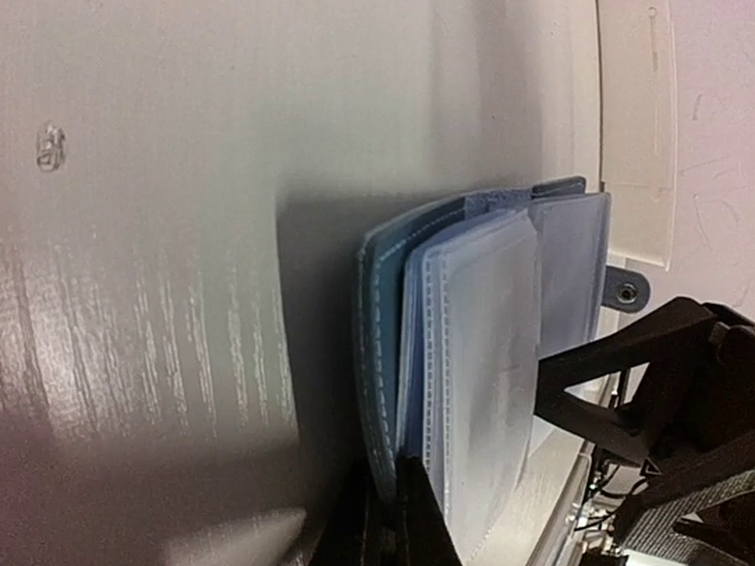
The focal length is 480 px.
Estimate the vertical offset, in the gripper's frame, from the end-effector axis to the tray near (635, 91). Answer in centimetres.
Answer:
Up by 5.1 cm.
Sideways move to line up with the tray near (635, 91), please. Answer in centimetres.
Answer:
Right by 20.1 cm.
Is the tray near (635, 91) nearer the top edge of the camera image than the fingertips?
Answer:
Yep.
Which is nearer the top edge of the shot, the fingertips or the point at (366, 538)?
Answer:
The fingertips.
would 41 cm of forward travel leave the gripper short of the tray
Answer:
Nope.
